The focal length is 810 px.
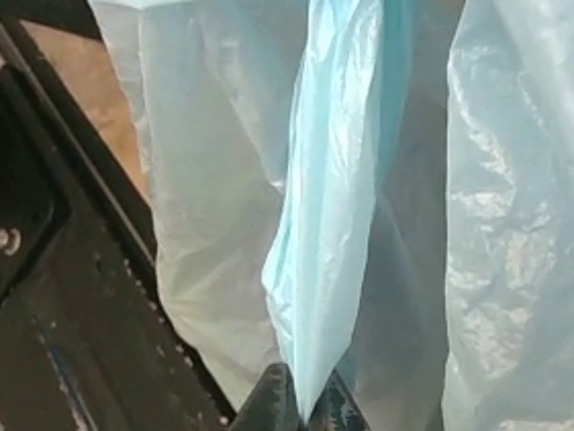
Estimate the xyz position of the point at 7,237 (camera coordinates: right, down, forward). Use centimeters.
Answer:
(-14.3, 1.2, 41.5)

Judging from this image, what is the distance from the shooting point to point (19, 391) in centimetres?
38.5

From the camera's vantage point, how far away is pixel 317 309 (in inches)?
4.80

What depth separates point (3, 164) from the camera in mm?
434

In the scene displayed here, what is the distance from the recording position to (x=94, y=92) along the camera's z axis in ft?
1.357

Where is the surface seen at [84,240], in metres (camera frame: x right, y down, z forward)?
(-0.095, 0.012, 0.383)

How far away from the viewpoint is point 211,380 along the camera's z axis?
1.031 ft

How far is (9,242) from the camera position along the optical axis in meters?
0.413

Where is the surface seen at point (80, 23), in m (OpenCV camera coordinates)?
(-0.099, -0.091, 0.396)

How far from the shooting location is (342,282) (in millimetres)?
121

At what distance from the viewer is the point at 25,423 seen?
0.375m

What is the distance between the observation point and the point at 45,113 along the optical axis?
43.8cm
